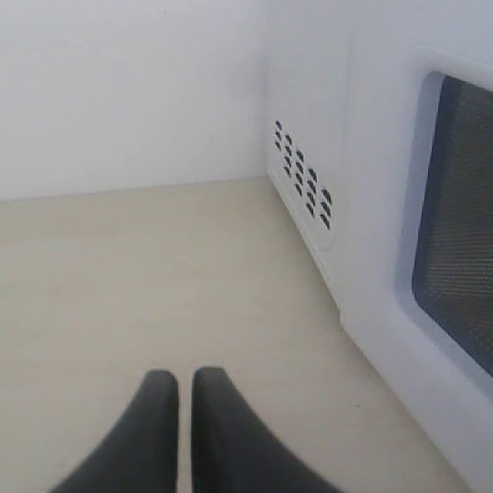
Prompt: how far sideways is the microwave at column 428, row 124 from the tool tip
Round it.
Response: right: 0.12 m

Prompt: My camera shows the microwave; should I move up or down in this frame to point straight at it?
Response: up

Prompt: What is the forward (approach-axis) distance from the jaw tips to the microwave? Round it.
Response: about 0.21 m

